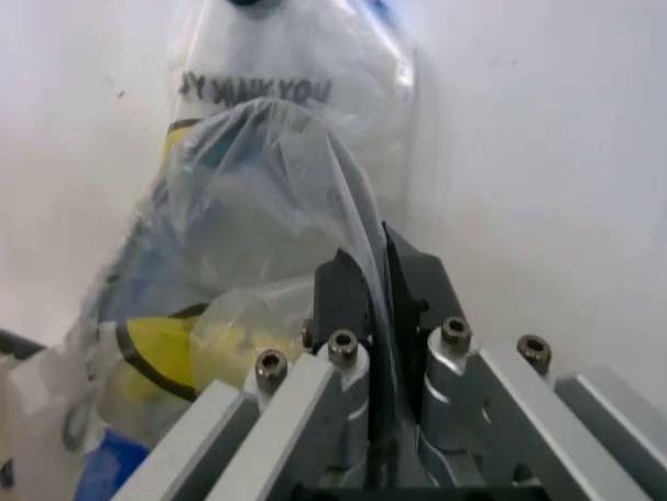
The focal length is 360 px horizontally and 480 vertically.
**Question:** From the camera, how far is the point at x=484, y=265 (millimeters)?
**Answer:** Depth: 394 millimeters.

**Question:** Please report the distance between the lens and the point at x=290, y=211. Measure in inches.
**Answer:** The camera is 6.1 inches from the point at x=290, y=211.

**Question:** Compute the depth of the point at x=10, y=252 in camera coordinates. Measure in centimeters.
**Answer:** Roughly 67.2 centimeters from the viewpoint.

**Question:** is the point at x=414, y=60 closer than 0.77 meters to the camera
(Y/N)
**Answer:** Y

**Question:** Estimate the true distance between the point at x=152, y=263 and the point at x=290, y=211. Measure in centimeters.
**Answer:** Roughly 11.3 centimeters in a straight line.

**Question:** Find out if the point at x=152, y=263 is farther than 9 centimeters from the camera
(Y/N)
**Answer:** Y

